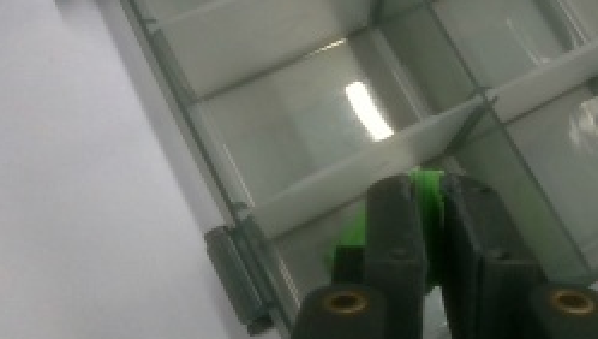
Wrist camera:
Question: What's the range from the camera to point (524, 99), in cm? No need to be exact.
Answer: 14 cm

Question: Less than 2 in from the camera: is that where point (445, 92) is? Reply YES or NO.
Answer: NO

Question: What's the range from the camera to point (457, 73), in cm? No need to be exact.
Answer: 13 cm

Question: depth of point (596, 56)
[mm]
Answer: 131 mm

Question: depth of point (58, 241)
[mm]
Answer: 156 mm

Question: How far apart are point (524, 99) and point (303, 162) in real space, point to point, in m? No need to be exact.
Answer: 0.07 m

